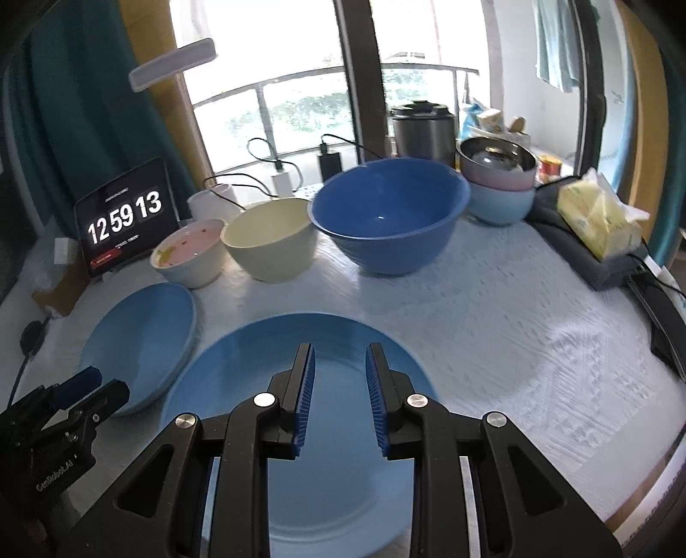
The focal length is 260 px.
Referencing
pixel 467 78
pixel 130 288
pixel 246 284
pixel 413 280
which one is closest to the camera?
pixel 413 280

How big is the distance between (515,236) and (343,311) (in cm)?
26.1

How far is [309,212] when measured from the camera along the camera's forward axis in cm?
26.3

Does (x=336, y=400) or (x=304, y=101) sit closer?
(x=336, y=400)

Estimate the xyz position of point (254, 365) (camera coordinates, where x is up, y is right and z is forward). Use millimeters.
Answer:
(-73, -73, 209)

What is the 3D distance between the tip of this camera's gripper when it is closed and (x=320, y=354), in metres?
0.092

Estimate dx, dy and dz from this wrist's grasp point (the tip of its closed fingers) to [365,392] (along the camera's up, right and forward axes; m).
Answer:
(-0.049, 0.019, 0.058)

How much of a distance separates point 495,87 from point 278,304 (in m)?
2.343

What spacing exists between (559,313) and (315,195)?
0.295m

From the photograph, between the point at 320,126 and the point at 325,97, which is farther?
the point at 320,126

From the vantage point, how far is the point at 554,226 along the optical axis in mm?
275

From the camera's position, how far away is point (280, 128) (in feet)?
5.609

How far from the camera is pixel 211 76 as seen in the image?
1.331m

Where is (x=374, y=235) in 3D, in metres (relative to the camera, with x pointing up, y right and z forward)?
(0.055, 0.043, 0.322)

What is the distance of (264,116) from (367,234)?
1.823 metres

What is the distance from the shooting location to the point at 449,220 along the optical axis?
20.3 cm

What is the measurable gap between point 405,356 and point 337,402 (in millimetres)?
62

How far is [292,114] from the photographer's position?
165.5 cm

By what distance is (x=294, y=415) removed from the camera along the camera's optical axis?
0.237ft

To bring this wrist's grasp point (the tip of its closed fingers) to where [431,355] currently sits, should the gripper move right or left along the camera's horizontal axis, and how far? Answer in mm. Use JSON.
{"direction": "right", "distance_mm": 75}

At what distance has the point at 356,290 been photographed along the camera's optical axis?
27.9 cm

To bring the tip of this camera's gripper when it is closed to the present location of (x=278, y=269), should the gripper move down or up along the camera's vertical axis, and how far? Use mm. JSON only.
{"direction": "up", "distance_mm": 49}

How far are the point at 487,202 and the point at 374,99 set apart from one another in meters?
0.350

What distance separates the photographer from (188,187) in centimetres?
44.5

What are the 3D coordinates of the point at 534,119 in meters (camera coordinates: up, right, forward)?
(1.427, 1.733, 1.526)

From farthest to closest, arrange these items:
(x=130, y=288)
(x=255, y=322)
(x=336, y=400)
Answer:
(x=130, y=288) > (x=255, y=322) > (x=336, y=400)

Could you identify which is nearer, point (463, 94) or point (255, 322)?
point (255, 322)
